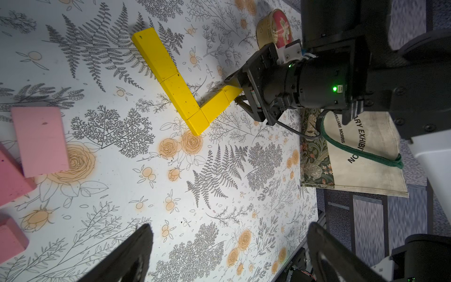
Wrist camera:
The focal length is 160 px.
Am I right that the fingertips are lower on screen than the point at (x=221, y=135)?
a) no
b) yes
b
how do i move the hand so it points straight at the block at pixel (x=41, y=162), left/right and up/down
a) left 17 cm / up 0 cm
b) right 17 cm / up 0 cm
a
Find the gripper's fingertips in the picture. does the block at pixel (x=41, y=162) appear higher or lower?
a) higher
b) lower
a
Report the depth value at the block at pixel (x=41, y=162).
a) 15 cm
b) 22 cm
a
